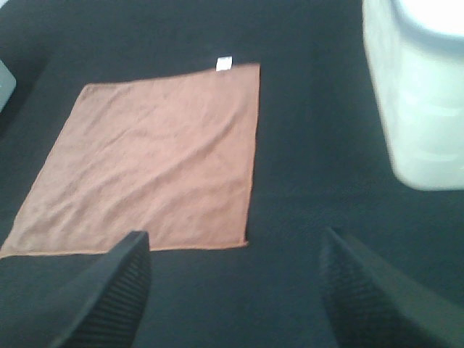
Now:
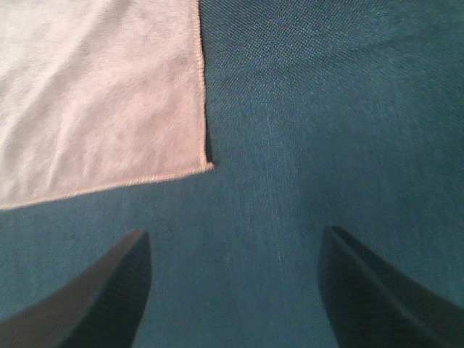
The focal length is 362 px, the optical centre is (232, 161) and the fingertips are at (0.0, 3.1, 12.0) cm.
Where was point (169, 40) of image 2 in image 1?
[233, 171]
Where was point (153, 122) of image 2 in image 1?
[213, 213]
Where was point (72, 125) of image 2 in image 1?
[158, 207]
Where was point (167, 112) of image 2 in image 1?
[223, 209]
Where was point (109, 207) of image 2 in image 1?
[170, 261]
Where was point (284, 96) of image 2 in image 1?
[299, 213]
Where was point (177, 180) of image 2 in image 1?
[221, 250]
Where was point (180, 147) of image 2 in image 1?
[228, 230]
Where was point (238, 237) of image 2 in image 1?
[257, 291]
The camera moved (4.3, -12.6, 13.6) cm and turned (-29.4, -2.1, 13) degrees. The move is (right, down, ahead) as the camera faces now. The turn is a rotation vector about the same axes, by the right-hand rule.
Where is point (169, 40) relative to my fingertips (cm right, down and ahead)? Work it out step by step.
Same point in image 1: (233, 171)
Lens distortion: small
With the camera's turn undone = (233, 171) rotated by (29.4, 2.1, -13) degrees = (227, -30)
Parallax in y = -30 − 40 = -70 px
Pixels from centre = -30 − 161 = -191 px
Depth = (focal length × move down − pixels from centre × move ahead) / parallax = (362 × (-12.6) − (-191) × 13.6) / (-70) = (-4561.2 − (-2597.6)) / (-70) = -1963.6 / (-70) = 28.1 cm
Right of the camera = (x − centre x) × depth / focal length = (169 − 232) × 28.1 / 362 = -4.9 cm
Down from the camera = (y − centre y) × depth / focal length = (40 − 161) × 28.1 / 362 = -9.4 cm
From the fingertips = (right, down, depth) − fingertips = (-4.9, -9.4, 28.1) − (0.0, 3.1, 12.0) = (-4.9, -12.5, 16.1) cm
Would the fingertips close on that exact spot? no
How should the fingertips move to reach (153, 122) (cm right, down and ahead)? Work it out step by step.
Same point in image 1: (213, 213)
Lens distortion: small
With the camera's turn undone = (213, 213) rotated by (29.4, 2.1, -13) degrees = (216, 24)
Parallax in y = 24 − 122 = -98 px
Pixels from centre = 24 − 161 = -137 px
Depth = (focal length × move down − pixels from centre × move ahead) / parallax = (362 × (-12.6) − (-137) × 13.6) / (-98) = (-4561.2 − (-1863.2)) / (-98) = -2698 / (-98) = 27.5 cm
Right of the camera = (x − centre x) × depth / focal length = (153 − 232) × 27.5 / 362 = -6.0 cm
Down from the camera = (y − centre y) × depth / focal length = (122 − 161) × 27.5 / 362 = -3.0 cm
From the fingertips = (right, down, depth) − fingertips = (-6.0, -3.0, 27.5) − (0.0, 3.1, 12.0) = (-6.0, -6.1, 15.5) cm
Would the fingertips close on that exact spot? no
